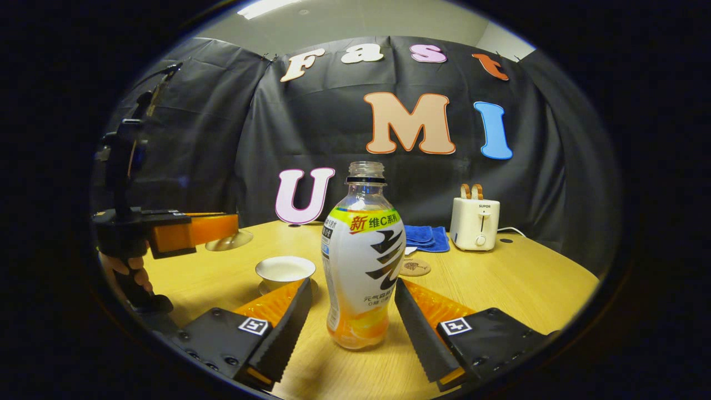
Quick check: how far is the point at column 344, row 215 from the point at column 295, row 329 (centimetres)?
around 9.0 centimetres
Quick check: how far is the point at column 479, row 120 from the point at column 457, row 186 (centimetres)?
around 33.5 centimetres
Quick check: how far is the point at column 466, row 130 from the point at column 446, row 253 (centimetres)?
around 53.0 centimetres
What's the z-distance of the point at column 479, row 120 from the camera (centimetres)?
around 50.9 centimetres
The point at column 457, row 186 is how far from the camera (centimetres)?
around 58.3 centimetres
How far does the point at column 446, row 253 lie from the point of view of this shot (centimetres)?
around 39.8 centimetres
